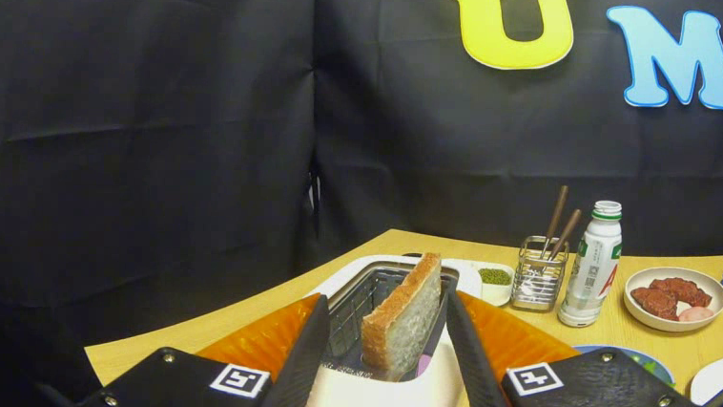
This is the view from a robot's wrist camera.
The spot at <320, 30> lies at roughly 900 mm from the camera.
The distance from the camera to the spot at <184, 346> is 374 mm.
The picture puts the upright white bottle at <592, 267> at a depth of 315 mm.
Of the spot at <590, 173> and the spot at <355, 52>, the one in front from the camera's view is the spot at <590, 173>.
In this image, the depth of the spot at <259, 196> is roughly 864 mm.
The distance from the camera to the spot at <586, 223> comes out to 595 mm.
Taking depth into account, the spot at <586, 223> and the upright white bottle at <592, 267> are 363 mm apart.
